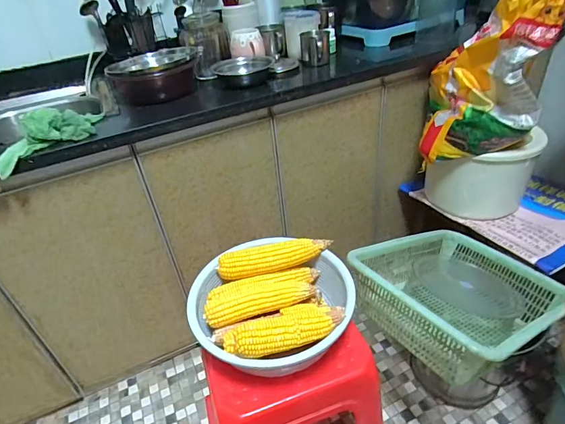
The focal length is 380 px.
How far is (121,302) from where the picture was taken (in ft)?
3.421

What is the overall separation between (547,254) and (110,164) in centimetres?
107.1

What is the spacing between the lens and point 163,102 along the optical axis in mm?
918

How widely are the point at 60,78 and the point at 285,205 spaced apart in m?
0.854

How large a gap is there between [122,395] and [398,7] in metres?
1.449

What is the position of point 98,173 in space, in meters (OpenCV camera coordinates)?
(-0.407, -0.085, 0.821)

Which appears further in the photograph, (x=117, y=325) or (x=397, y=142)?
(x=397, y=142)

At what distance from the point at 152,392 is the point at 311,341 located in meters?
0.812

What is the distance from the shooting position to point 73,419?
3.661 ft

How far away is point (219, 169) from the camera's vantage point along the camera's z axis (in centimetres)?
95.6

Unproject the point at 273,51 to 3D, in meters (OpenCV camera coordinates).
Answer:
(-0.028, -0.475, 1.110)

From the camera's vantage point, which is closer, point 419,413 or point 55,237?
point 55,237

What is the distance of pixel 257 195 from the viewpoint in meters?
1.046

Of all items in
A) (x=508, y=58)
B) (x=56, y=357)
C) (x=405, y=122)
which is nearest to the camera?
(x=508, y=58)

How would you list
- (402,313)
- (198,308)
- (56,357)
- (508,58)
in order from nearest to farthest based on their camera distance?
(198,308) < (402,313) < (508,58) < (56,357)

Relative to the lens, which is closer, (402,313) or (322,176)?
(402,313)

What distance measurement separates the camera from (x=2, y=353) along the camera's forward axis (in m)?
0.951

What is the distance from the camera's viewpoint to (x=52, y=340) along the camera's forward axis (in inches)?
38.74

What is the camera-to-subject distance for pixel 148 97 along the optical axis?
2.930 feet

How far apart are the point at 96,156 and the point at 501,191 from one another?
105.8cm

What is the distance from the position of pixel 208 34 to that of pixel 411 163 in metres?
0.748

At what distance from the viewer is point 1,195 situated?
0.742 metres

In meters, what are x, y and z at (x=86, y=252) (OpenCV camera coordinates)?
(-0.482, 0.100, 0.908)
